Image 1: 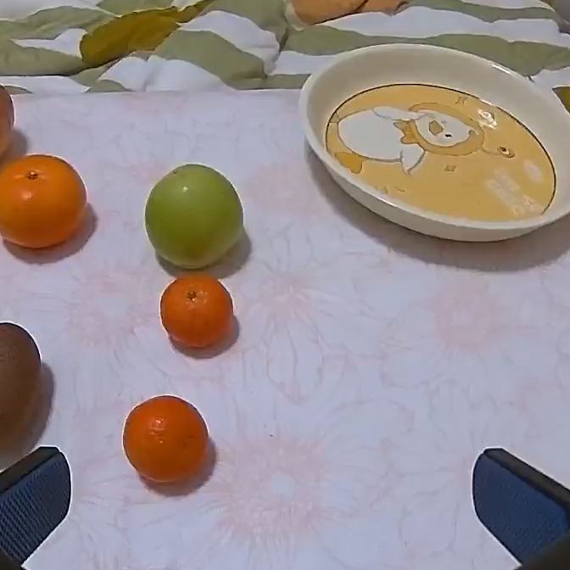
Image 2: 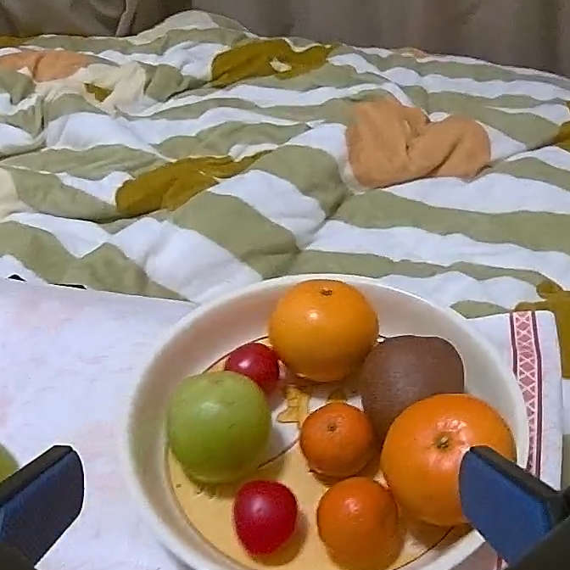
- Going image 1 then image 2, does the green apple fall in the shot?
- Yes.
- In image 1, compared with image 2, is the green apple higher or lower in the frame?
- Higher.
